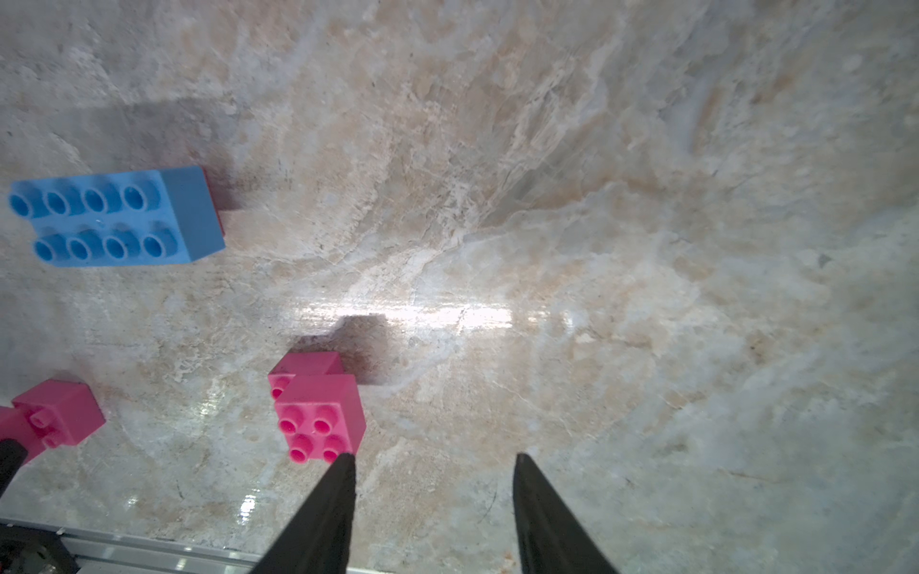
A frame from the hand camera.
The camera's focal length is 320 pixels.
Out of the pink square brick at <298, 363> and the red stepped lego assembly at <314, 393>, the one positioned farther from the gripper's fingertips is the pink square brick.
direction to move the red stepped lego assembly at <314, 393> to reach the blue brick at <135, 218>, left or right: left
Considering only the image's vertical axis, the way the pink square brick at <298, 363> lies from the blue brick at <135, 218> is down.
